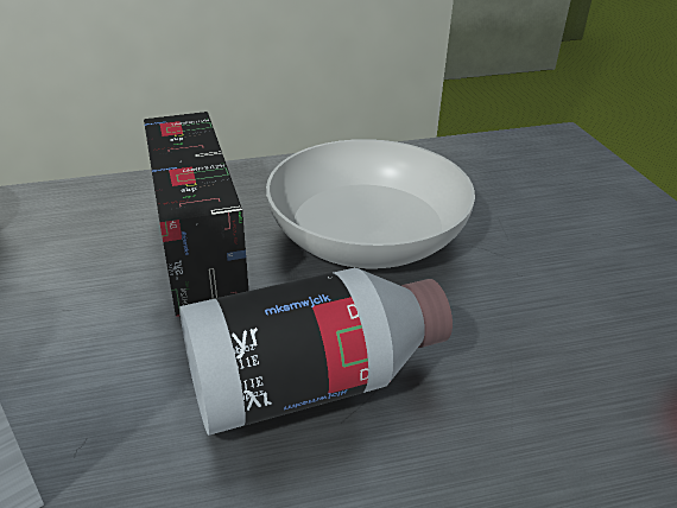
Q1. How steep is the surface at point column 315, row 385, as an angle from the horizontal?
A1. 84 degrees

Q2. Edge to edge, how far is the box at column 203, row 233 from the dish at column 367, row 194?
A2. 2.3 centimeters

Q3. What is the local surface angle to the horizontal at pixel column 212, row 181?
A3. 0 degrees

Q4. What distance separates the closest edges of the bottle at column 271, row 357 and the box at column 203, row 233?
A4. 3.7 centimeters

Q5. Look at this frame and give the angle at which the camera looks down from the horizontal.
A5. 36 degrees

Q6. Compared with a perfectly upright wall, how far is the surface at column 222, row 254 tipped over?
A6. 0 degrees

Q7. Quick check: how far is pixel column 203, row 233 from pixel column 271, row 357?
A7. 8.8 centimeters

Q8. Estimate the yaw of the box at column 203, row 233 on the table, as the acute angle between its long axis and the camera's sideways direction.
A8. 73 degrees

